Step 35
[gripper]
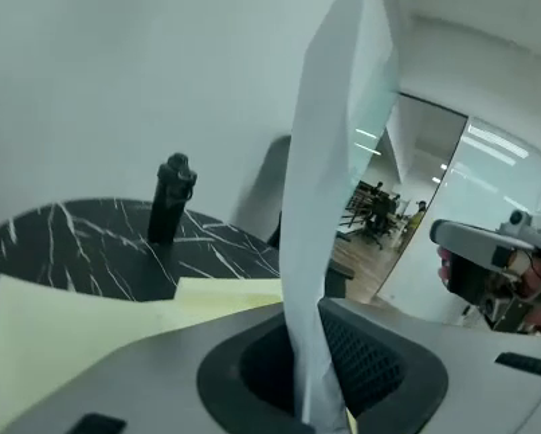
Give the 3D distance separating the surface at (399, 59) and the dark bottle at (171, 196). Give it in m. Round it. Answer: around 2.9m
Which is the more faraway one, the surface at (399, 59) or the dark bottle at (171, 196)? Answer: the surface at (399, 59)
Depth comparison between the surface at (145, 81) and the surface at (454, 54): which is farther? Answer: the surface at (454, 54)
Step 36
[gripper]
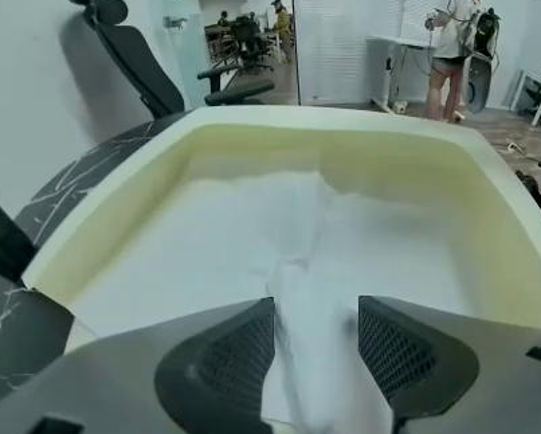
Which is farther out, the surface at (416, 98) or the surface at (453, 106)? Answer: the surface at (416, 98)
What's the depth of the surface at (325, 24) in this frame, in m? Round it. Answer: around 1.3m
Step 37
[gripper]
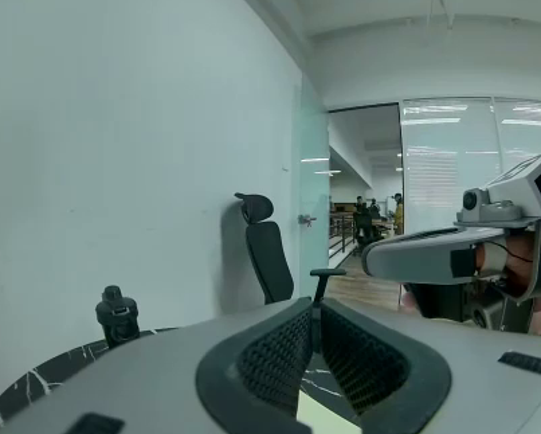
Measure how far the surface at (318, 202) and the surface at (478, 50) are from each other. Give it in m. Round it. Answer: around 2.7m
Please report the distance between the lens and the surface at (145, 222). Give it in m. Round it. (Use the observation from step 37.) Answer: around 0.8m
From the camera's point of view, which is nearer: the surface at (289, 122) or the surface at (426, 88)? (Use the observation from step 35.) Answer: the surface at (289, 122)
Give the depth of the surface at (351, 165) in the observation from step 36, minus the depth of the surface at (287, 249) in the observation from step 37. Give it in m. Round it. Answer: -1.6m
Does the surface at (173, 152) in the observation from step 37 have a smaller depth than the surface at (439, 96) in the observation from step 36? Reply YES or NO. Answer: YES
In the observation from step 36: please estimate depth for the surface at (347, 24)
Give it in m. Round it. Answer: around 1.3m
